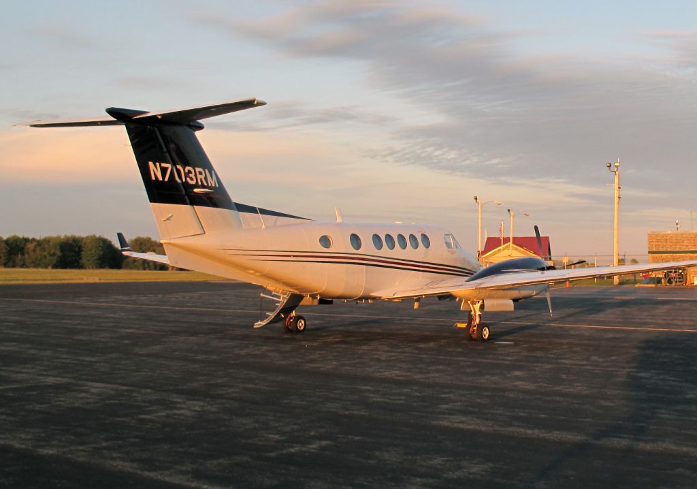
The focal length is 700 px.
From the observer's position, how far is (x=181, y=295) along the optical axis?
38.8 m

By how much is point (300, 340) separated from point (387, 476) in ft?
39.4

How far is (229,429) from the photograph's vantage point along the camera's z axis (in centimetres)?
892

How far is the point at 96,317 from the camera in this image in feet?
83.0

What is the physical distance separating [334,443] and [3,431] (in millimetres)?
4148

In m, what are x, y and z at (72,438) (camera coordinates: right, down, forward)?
(-3.30, 2.31, 8.38)

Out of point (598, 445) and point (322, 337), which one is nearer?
point (598, 445)

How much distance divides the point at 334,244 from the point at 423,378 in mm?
6423

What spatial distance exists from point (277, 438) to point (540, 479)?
3.17 m

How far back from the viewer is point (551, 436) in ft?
28.3

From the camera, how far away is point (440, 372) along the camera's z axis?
45.3ft

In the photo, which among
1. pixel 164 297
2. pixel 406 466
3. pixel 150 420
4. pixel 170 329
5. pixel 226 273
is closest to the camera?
pixel 406 466

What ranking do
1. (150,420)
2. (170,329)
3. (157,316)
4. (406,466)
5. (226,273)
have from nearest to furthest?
(406,466) → (150,420) → (226,273) → (170,329) → (157,316)

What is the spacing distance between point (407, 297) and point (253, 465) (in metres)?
12.6

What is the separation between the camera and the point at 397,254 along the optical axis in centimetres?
2033

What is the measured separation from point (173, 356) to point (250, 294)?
2517 cm

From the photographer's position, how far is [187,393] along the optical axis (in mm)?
11375

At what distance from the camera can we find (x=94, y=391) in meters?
11.5

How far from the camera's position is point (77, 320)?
23.9m

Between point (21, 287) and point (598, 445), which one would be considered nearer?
point (598, 445)

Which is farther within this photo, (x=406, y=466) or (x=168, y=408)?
(x=168, y=408)

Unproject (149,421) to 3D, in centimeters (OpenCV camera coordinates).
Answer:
(-265, 235, 933)

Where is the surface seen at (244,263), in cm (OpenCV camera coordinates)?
(-252, 47, 1695)
